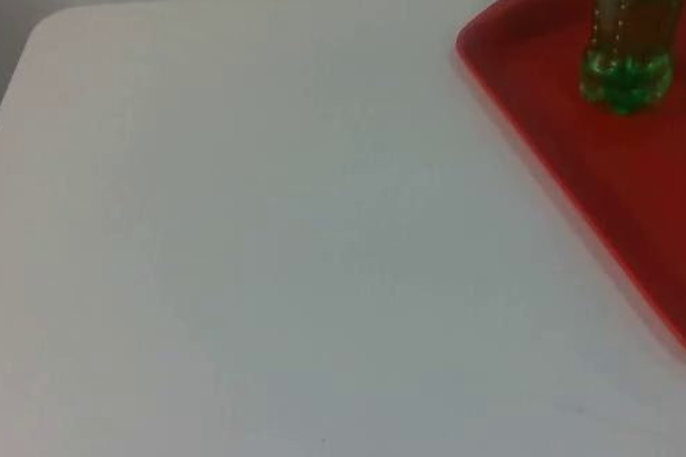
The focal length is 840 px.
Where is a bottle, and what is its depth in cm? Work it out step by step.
Pixel: (628, 37)
Endpoints: (593, 24), (674, 36)
Apparent size = sqrt((674 - 593)^2 + (36 - 24)^2) = 82 px
Actual size: about 5.3 cm
Distance from the camera = focal length * actual size / apparent size = 840 * 5.3 / 82 = 54.3 cm
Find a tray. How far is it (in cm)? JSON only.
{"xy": [685, 256], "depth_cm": 51.0}
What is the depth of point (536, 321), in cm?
48.8
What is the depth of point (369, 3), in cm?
71.9
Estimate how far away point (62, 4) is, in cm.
74.9
